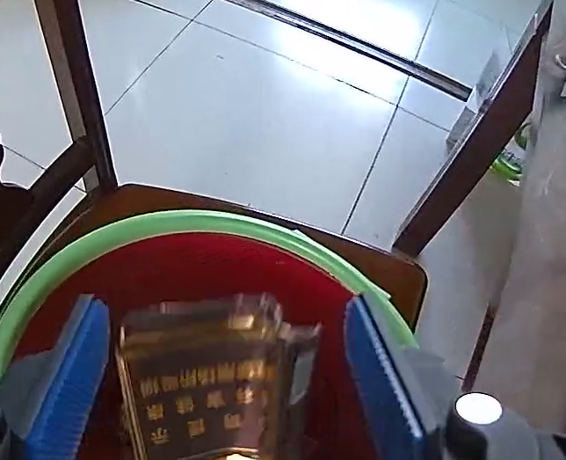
The point at (264, 105) has a depth from the camera of 127 cm.
When the point at (299, 289) and the point at (411, 117) are compared by distance to the camera, the closer is the point at (299, 289).
From the lens, the point at (211, 19) is about 139 cm away.
The camera sees the point at (550, 293) at a depth of 25 cm.
